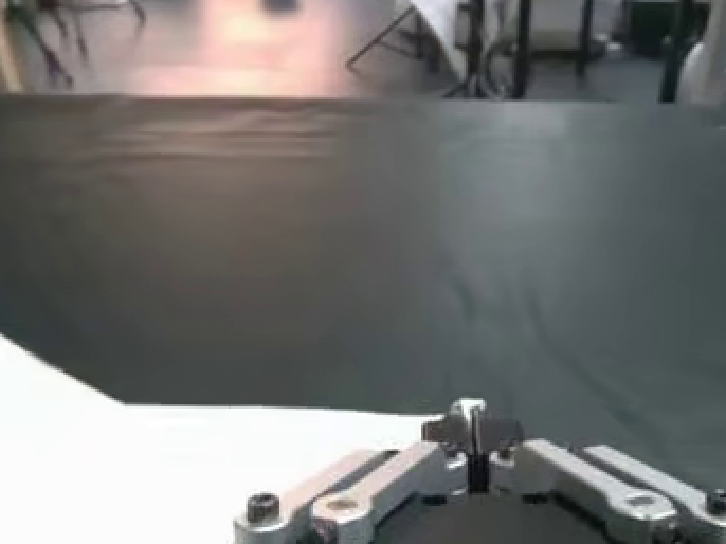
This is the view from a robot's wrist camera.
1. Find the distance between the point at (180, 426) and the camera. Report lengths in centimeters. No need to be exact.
Roughly 24 cm from the viewpoint.
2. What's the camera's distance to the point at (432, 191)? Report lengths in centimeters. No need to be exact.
38 cm, roughly.
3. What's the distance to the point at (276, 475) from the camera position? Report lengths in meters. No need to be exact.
Approximately 0.22 m.
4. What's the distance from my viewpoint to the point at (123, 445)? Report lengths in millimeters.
Roughly 234 mm.
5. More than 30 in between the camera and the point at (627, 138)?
no
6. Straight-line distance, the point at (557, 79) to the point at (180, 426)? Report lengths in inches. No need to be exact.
I'd say 121 in.
